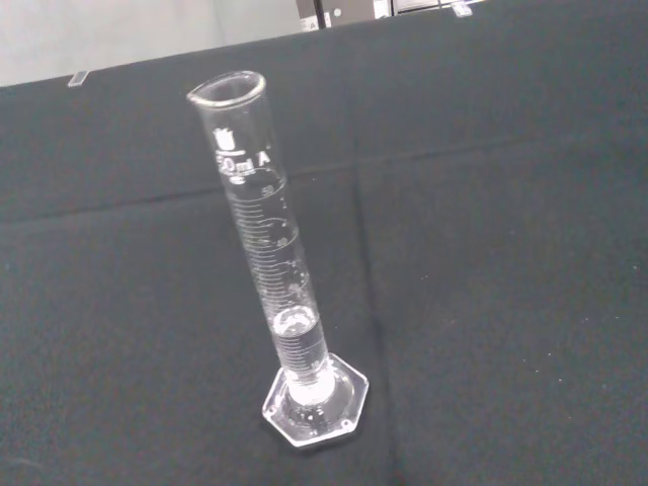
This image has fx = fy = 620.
Q: Range to the graduated cylinder at (277, 304), in metres? Reply in plain English.
A: In this image, the depth of the graduated cylinder at (277, 304) is roughly 0.298 m.
Q: Could you estimate how far point (314, 222) is from the camera, in metres? Reply in plain English.
A: The camera is separated from point (314, 222) by 0.493 m.
Q: Let me know the depth of point (473, 107). (Unit: metres) Reply in plain English.
A: Along the camera's viewing axis, point (473, 107) is 0.591 m out.
Q: What depth does the camera see point (156, 85) at, in metres? Reply in plain English.
A: From the lens, point (156, 85) is about 0.751 m away.
